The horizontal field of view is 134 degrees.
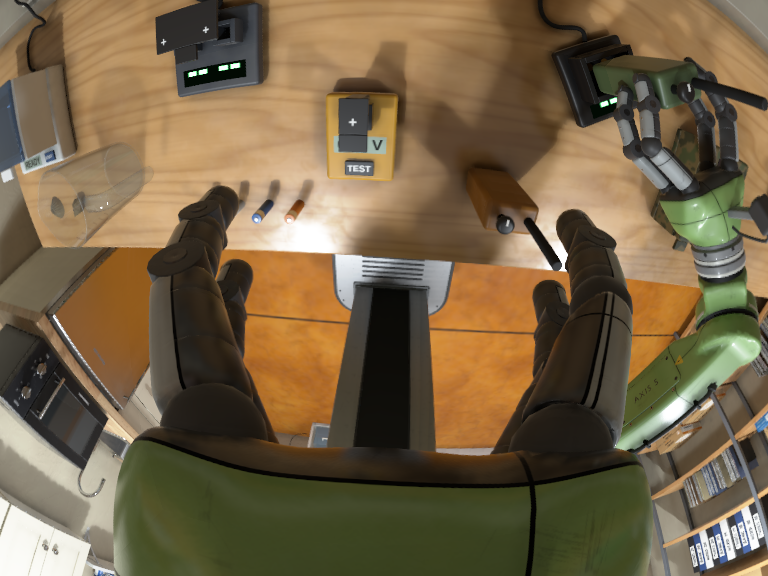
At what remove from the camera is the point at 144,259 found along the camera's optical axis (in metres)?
1.16

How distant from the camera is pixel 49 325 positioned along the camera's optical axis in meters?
0.65

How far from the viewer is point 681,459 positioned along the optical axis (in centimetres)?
162.3

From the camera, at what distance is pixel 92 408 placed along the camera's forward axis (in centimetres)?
81.6

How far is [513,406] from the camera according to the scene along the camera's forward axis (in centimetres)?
221.0

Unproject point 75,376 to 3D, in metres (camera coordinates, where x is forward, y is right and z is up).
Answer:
(0.759, -1.090, -0.313)

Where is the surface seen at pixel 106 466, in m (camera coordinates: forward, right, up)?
(1.312, -1.750, -1.125)

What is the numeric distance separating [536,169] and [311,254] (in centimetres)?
124.4

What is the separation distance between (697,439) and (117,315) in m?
3.72

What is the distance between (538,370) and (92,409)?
55.50 inches

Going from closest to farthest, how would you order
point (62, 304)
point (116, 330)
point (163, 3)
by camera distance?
point (163, 3)
point (62, 304)
point (116, 330)

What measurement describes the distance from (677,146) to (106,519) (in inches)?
114.16

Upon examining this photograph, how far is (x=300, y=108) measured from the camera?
13.58 inches

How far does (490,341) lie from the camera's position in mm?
1787

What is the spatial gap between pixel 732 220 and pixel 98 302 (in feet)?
5.07

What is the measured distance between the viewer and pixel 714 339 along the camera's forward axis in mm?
192

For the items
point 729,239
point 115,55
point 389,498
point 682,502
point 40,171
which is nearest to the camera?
point 389,498

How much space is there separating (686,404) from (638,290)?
5.656 ft

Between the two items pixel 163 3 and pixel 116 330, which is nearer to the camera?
pixel 163 3

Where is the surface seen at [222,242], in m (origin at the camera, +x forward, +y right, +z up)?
(0.100, -0.054, 0.015)

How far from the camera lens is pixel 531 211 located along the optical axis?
11.48 inches

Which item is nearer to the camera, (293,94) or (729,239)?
(729,239)

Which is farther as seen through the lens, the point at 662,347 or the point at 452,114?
the point at 662,347
